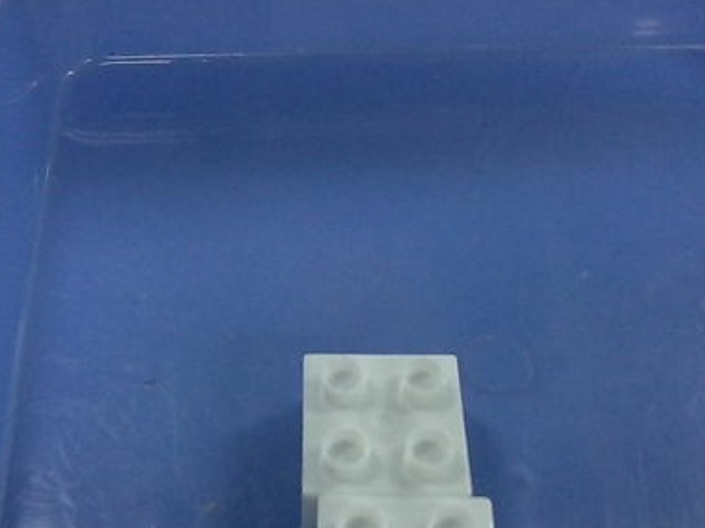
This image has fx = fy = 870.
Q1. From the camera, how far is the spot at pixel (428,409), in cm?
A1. 17.0 centimeters

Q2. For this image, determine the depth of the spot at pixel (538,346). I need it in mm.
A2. 207 millimeters

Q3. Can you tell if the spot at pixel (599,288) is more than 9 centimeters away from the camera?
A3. yes

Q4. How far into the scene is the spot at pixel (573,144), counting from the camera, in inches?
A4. 9.9 inches

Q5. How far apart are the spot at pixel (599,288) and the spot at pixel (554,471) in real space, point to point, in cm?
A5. 5.4 centimeters

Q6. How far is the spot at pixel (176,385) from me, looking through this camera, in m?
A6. 0.195 meters

